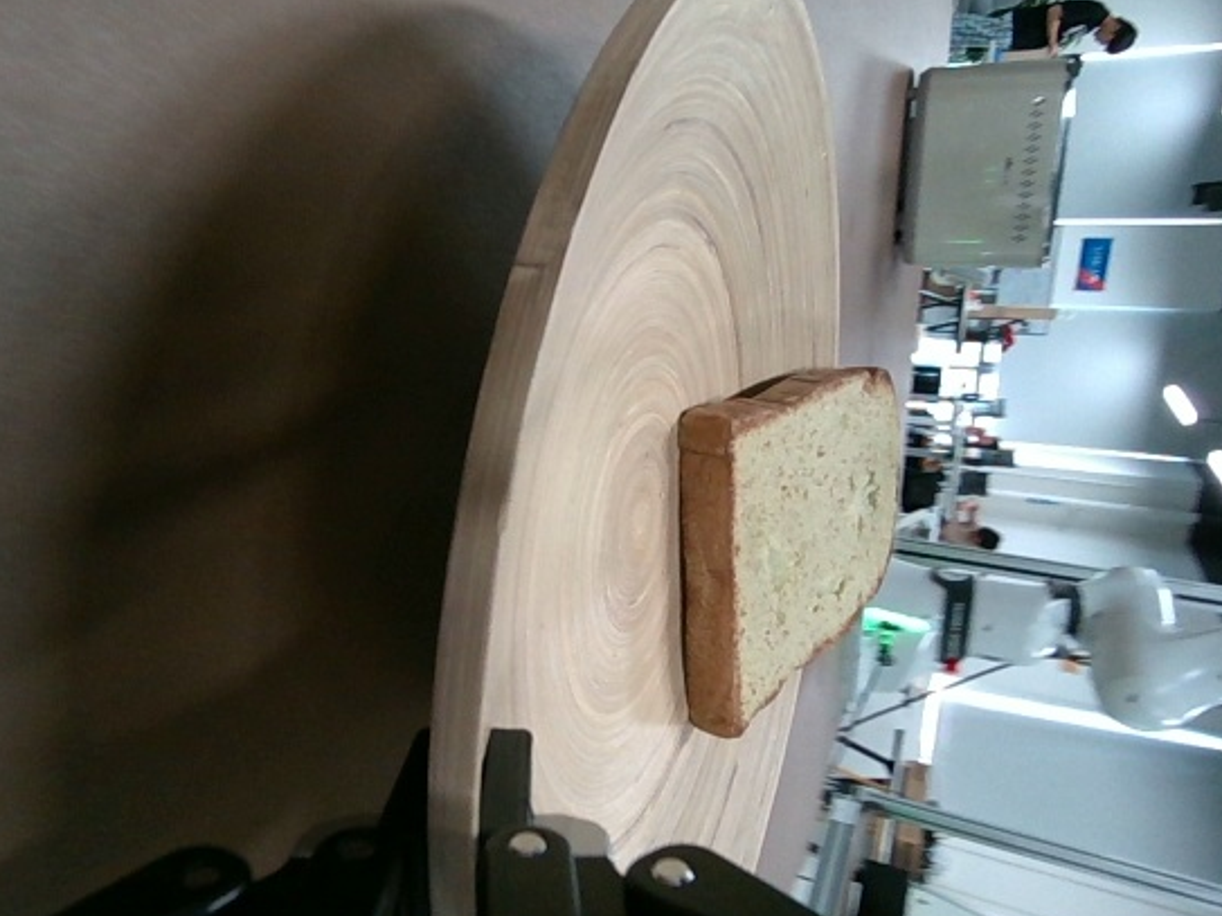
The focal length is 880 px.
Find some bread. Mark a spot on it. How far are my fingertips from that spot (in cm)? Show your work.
Where the fingertips would meet: at (469, 780), depth ≈ 16.4 cm
Bread: at (791, 464), depth ≈ 29.5 cm
Ahead = object depth - fingertip depth = 29.5 - 16.4 = 13.1 cm
Right of the fingertips ≈ 10.1 cm
Down from the fingertips ≈ -5.8 cm
Total distance = √(ahead² + right² + down²) = √(13.1² + 10.1² + (-5.8)²) = 17.5 cm
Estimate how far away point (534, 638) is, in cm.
20.1
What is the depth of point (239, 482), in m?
0.16
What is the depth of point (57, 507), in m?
0.13
